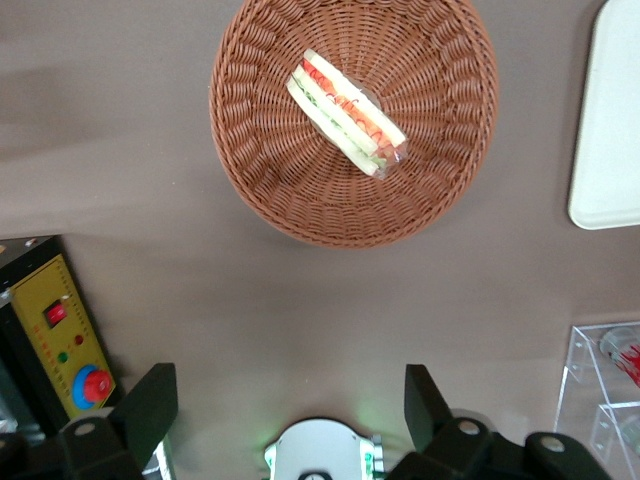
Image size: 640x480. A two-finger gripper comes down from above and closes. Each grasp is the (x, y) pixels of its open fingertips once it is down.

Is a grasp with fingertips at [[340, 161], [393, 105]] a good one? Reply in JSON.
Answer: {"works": true}

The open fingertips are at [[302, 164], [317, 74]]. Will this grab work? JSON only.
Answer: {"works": false, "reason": "slips"}

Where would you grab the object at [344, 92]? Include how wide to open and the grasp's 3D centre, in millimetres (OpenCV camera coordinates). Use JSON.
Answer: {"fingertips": [[345, 166], [378, 97]], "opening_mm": 68, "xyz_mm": [35, -103, 356]}

